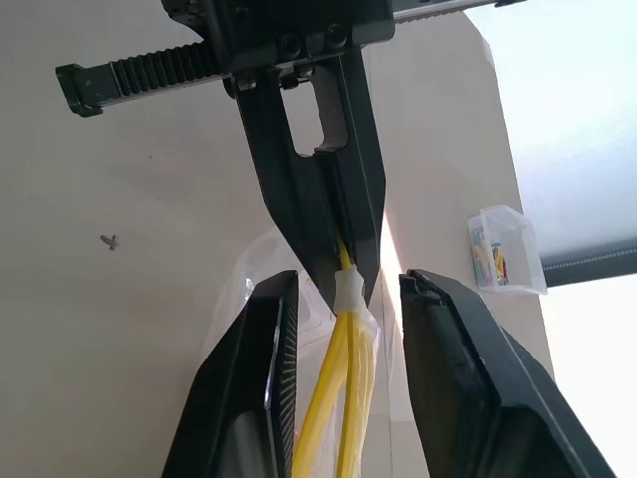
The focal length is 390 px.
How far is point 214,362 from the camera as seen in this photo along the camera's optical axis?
6.6 cm

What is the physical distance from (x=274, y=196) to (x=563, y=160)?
977mm

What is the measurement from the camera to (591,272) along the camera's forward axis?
0.815 m

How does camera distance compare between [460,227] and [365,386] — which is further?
[460,227]

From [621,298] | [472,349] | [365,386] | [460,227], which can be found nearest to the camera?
[472,349]

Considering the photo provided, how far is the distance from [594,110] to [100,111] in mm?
988

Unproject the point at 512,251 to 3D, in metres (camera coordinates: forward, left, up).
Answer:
(0.518, -0.266, -0.014)

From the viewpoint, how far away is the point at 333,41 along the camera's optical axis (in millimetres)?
91

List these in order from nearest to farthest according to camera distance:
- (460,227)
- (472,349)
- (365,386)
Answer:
1. (472,349)
2. (365,386)
3. (460,227)

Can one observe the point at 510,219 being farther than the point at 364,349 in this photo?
Yes

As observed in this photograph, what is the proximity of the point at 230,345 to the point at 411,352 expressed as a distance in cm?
4.1

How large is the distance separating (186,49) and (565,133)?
3.192ft

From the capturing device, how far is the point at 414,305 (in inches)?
3.29

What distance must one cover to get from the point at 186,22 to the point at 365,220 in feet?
0.229

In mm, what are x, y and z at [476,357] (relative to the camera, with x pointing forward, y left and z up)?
(62, -26, -18)

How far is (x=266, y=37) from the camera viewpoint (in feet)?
0.290

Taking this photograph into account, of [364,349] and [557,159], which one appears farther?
[557,159]

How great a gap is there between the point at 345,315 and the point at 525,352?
2.06 inches

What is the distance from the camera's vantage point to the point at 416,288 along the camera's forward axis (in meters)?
0.085

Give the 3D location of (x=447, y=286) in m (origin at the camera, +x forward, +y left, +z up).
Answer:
(0.079, -0.027, -0.009)

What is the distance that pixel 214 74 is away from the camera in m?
0.103

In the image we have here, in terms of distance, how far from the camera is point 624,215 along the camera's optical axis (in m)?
0.813

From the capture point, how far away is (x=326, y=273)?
112 millimetres
